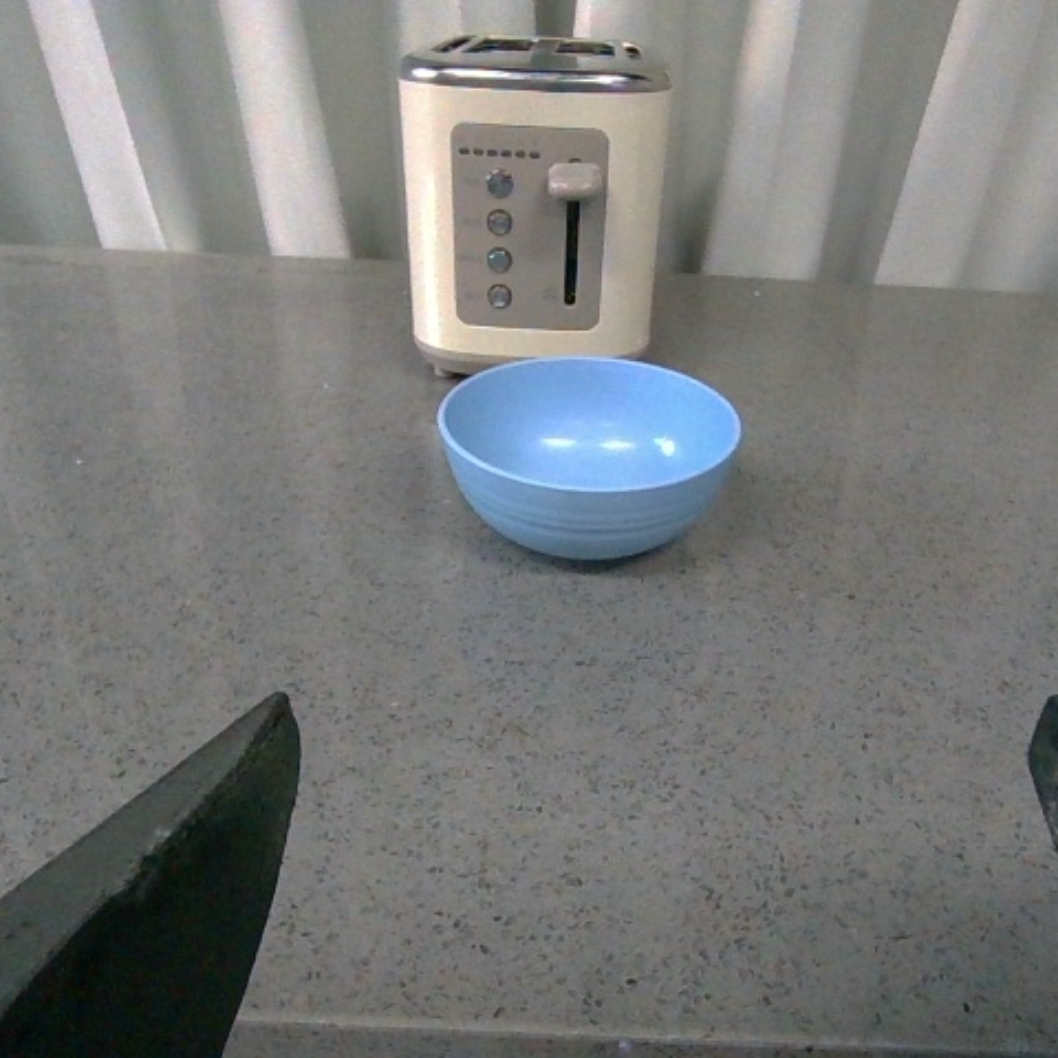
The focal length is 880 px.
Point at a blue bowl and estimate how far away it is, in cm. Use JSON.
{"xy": [591, 452], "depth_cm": 45.4}
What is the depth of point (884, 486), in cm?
47.2
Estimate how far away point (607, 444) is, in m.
0.457
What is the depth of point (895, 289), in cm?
79.1
